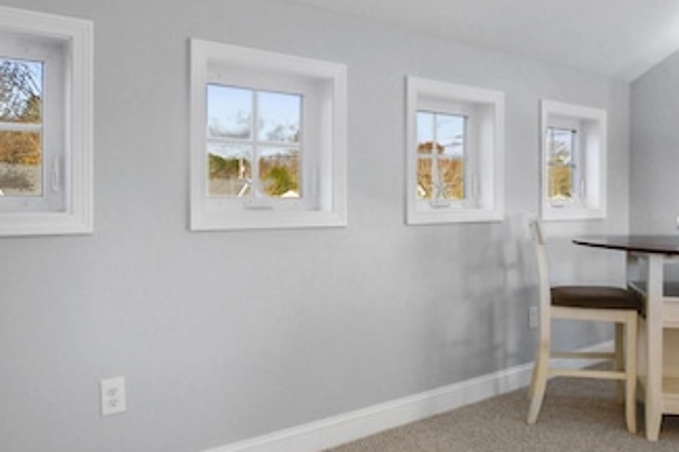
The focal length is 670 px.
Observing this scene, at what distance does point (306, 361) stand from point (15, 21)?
5.42 ft

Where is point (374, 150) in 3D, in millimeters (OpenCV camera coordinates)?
(168, -350, 3048)

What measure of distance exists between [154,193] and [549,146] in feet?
8.65

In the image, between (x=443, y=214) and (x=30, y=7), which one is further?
(x=443, y=214)

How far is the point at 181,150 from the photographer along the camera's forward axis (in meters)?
2.48

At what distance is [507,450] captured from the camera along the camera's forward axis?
2.80 meters

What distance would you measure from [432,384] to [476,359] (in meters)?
0.33

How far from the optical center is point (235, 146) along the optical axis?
2.78 m

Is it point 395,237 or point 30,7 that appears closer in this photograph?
point 30,7

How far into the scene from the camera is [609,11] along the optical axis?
3.40 metres

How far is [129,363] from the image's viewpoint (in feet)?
7.89

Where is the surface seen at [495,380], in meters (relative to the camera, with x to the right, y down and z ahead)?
(0.84, 0.83, 3.56)

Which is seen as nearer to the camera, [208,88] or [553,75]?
[208,88]

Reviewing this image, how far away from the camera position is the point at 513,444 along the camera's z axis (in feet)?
9.42

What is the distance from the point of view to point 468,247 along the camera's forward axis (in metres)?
3.43

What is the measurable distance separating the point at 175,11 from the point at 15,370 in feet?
4.36

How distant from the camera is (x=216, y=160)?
2.75 metres

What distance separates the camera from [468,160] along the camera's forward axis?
3.64 metres

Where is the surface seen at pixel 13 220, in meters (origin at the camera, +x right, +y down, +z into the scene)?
(-1.01, -0.02, 2.17)

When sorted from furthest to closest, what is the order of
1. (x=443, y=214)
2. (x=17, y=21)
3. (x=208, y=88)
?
1. (x=443, y=214)
2. (x=208, y=88)
3. (x=17, y=21)

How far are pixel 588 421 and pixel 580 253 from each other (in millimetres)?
1240

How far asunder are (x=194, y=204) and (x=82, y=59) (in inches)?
24.4

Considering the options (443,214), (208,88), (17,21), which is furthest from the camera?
(443,214)
